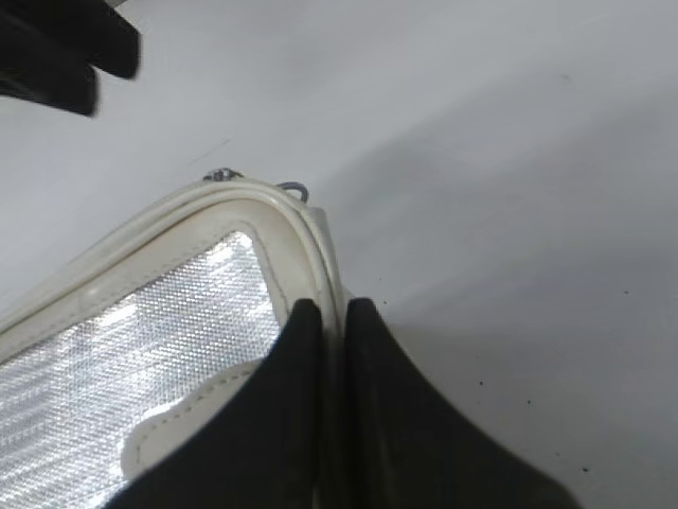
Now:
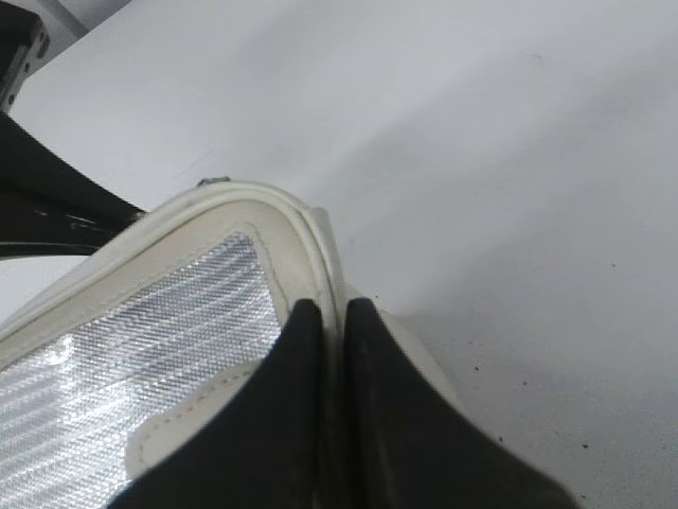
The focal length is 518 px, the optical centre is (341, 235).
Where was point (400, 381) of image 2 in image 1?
on the gripper
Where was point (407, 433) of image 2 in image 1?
on the gripper
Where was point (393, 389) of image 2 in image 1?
on the gripper
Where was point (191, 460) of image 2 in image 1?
on the gripper
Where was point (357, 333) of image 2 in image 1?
on the gripper
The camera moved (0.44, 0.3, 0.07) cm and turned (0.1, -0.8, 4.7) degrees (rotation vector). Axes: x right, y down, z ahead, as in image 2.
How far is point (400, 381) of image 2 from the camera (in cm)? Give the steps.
Same point in image 1: it moves with the camera, so can't triangulate
Depth ≈ 8.4 cm
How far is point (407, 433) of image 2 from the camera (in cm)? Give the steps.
Same point in image 1: it moves with the camera, so can't triangulate
Depth ≈ 7.0 cm
